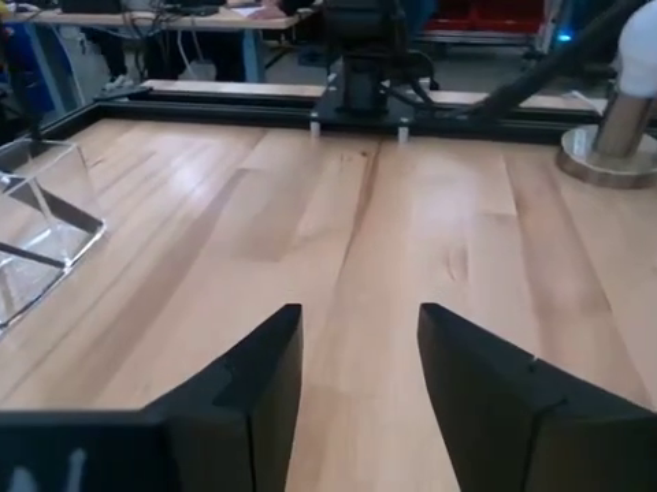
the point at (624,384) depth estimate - 243 millimetres
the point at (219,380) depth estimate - 67 millimetres
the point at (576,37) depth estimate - 446 millimetres
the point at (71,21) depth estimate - 1761 millimetres
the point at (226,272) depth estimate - 327 millimetres
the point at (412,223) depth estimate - 376 millimetres
